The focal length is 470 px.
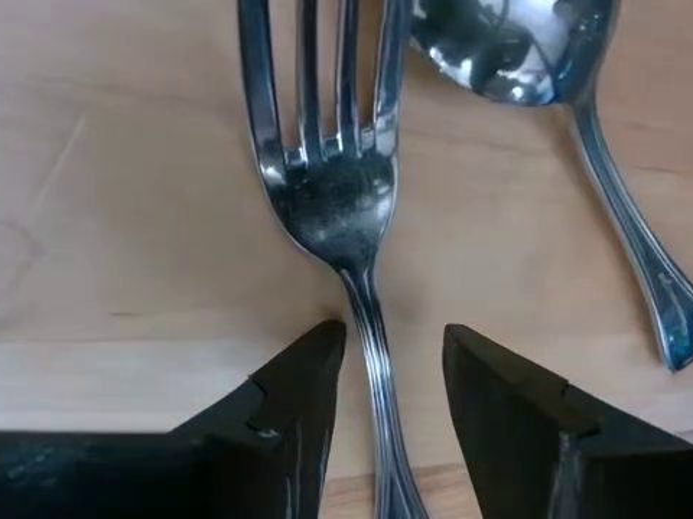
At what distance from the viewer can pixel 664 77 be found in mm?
98

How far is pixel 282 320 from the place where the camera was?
0.303 feet

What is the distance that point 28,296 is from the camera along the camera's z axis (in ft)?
0.24

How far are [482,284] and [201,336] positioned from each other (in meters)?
0.06

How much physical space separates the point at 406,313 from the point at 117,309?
59 millimetres

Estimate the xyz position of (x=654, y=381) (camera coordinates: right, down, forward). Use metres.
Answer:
(0.097, 0.038, 0.148)

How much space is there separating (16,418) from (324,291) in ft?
0.20

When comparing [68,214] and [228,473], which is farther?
[68,214]

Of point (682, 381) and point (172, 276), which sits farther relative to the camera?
point (682, 381)

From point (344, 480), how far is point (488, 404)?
0.06 metres

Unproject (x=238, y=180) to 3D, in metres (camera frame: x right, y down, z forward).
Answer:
(-0.018, -0.013, 0.078)

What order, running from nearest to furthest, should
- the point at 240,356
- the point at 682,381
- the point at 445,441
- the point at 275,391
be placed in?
the point at 275,391
the point at 240,356
the point at 445,441
the point at 682,381

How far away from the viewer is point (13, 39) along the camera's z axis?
2.36 inches

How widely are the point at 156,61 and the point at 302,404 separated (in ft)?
0.18

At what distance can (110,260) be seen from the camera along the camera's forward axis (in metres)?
0.07

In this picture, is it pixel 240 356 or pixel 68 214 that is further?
pixel 240 356

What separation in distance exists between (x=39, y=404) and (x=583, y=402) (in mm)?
92

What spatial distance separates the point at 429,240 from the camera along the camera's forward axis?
9.9 cm

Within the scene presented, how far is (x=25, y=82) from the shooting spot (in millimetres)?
62

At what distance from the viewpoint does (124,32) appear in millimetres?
64

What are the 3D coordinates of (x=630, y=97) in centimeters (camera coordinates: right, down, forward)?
(5.8, -3.3, 9.7)

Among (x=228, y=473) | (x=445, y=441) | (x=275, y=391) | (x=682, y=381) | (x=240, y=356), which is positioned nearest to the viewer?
(x=228, y=473)

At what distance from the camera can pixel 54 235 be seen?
0.07m
